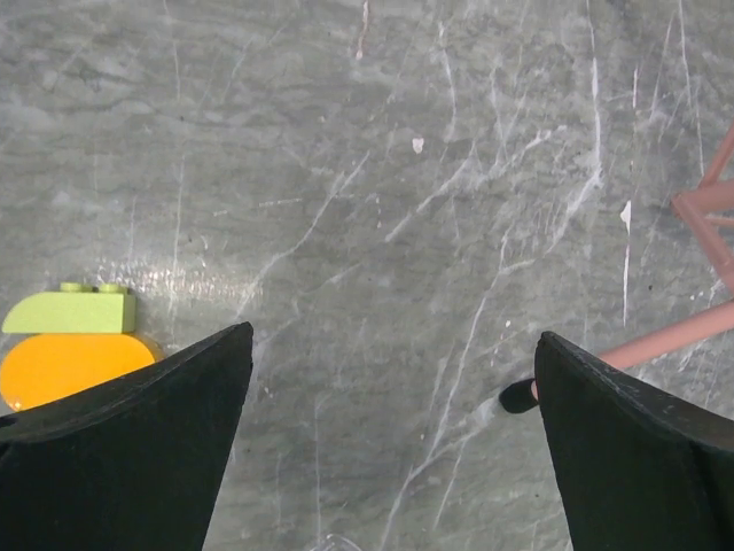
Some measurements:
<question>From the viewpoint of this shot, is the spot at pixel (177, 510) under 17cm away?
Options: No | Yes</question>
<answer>Yes</answer>
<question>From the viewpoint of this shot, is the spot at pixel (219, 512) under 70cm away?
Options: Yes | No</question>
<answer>Yes</answer>
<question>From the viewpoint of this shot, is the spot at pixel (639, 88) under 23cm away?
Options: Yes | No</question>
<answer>No</answer>
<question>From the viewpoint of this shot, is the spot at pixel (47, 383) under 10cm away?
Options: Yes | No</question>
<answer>No</answer>
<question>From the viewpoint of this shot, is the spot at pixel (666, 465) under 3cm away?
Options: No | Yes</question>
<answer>No</answer>
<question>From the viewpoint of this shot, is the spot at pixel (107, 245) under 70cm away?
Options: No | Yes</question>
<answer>Yes</answer>
